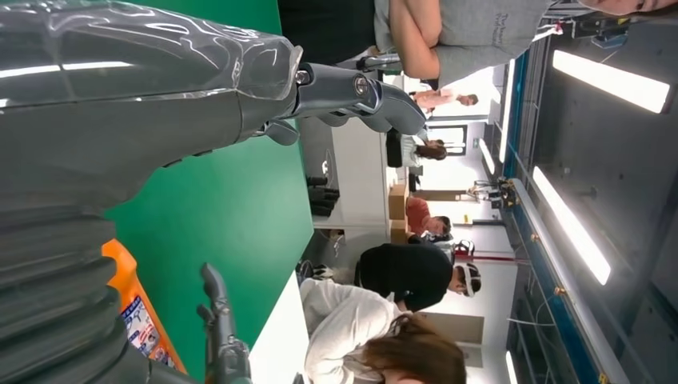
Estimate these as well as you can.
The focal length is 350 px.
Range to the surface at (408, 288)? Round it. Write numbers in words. Seven feet.
